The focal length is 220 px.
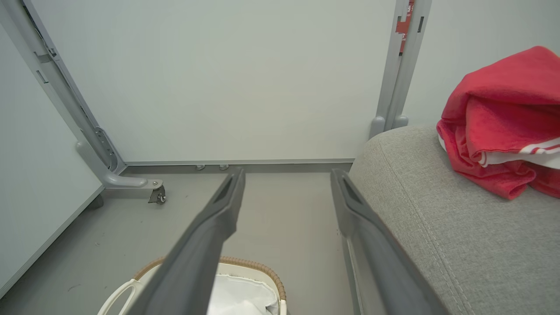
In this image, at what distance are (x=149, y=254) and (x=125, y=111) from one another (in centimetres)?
47.4

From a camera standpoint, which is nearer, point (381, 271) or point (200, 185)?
point (381, 271)

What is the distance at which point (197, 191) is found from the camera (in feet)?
2.632

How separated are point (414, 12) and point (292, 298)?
739mm

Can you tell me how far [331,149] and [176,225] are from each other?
0.567 meters

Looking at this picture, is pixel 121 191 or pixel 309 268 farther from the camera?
pixel 121 191

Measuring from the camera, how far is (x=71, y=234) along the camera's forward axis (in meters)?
0.683

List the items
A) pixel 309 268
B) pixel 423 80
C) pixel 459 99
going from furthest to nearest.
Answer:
pixel 423 80, pixel 309 268, pixel 459 99

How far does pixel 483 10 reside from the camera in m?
0.486

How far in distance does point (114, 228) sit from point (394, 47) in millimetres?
1005

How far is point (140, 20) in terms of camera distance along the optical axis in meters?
0.553

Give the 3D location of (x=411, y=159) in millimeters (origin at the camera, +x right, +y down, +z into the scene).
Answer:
(199, 3, 324)

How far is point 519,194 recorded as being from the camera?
22.1 centimetres

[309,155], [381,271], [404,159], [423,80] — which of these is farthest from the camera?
[309,155]

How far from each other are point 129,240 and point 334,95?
76.5 centimetres

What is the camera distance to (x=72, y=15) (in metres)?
0.551

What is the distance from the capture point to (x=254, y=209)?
0.706 m

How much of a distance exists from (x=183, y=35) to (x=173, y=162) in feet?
1.546

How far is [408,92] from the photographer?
0.617m

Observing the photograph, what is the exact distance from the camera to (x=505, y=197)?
225 mm

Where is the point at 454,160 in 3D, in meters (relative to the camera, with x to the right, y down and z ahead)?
(0.223, 0.004, 0.270)

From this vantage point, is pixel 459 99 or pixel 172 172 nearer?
pixel 459 99

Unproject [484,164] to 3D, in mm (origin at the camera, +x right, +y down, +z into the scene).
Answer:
(229, 8, 234)
